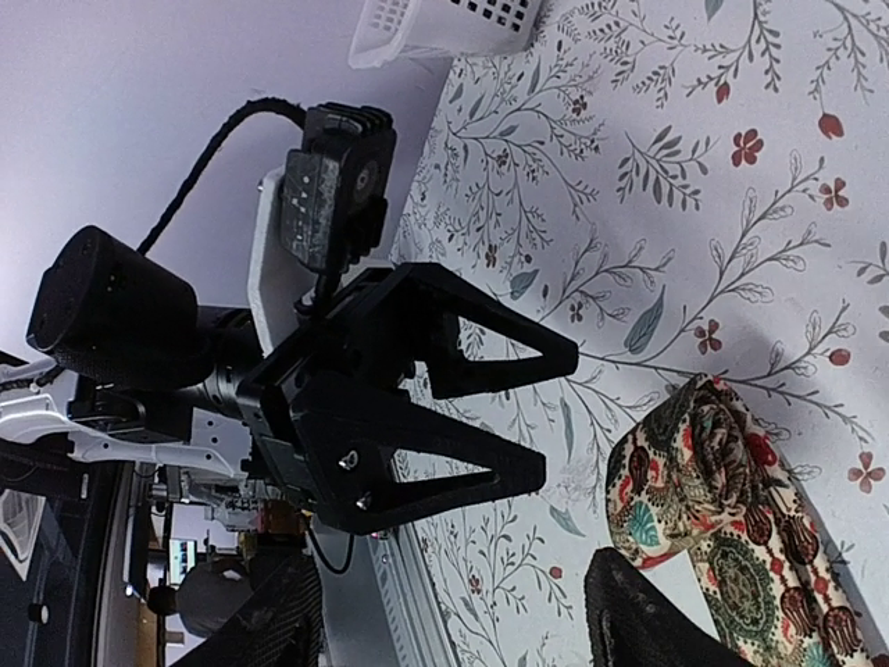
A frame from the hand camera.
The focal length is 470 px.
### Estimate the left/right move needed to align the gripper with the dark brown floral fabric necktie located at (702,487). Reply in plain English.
7.2 cm right, more or less.

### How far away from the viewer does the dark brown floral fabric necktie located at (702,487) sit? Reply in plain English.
I'd estimate 11.7 cm.

